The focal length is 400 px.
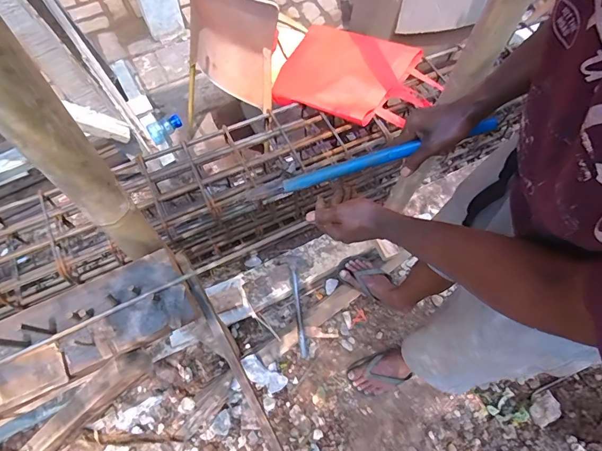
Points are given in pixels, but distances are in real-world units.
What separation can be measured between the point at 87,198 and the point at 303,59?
826 mm

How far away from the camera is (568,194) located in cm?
29.2

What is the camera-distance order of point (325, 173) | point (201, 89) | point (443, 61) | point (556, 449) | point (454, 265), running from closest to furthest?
point (454, 265) < point (325, 173) < point (556, 449) < point (443, 61) < point (201, 89)

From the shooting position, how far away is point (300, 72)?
1.14 meters

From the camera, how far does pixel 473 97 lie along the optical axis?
1.863 ft

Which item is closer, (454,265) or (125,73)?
(454,265)

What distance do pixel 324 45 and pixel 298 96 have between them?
0.20 meters

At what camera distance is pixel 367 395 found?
3.974 ft

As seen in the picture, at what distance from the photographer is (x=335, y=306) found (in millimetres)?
1301

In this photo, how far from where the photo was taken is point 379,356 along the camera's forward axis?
48.49 inches

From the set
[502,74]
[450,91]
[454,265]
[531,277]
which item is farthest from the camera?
[450,91]

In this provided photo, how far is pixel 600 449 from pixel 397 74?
3.736 ft

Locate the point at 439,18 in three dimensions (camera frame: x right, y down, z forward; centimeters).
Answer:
(50.5, -75.4, 145.5)

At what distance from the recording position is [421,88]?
4.065ft

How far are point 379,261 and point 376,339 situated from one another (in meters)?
0.26

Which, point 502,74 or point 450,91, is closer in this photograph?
point 502,74

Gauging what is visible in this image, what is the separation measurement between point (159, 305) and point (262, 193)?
0.23m

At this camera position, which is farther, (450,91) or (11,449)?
(11,449)

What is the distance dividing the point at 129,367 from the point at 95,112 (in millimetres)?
694

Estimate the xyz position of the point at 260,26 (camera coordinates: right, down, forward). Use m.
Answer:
(-0.098, -0.485, 0.974)

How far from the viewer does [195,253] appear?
1.13m

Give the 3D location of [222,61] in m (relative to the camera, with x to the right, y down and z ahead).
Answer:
(-0.220, -0.462, 1.125)

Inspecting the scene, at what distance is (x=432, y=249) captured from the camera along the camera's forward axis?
0.48 m
